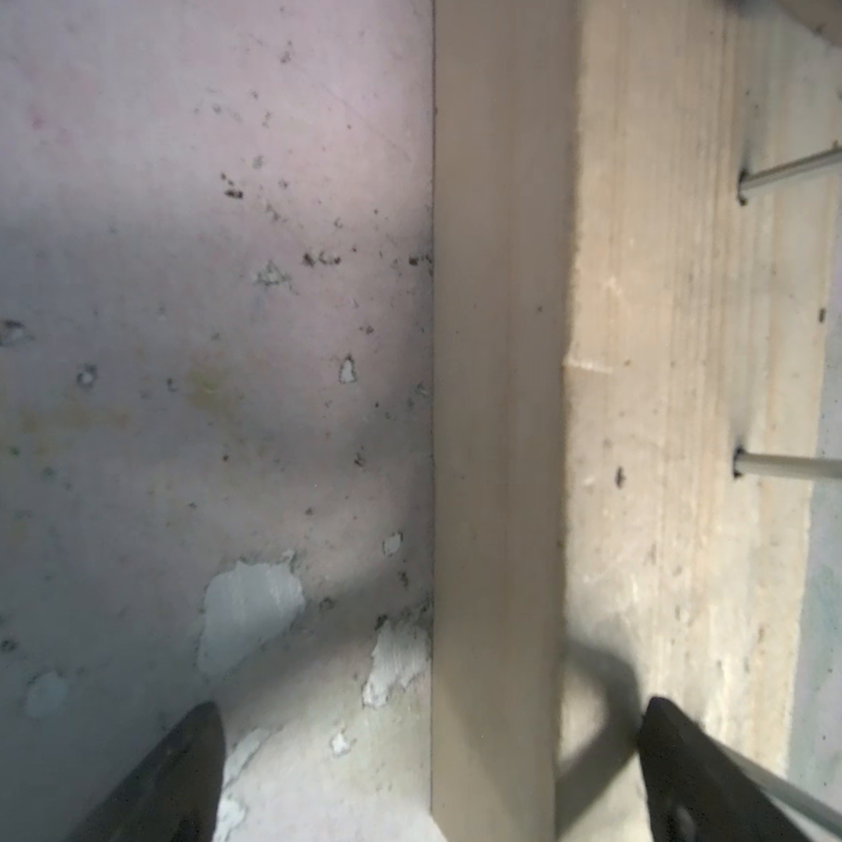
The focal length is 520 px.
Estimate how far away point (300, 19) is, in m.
0.09
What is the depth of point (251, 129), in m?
0.09
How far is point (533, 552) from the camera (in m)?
0.09
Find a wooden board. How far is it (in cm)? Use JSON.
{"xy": [630, 327], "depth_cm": 8.5}
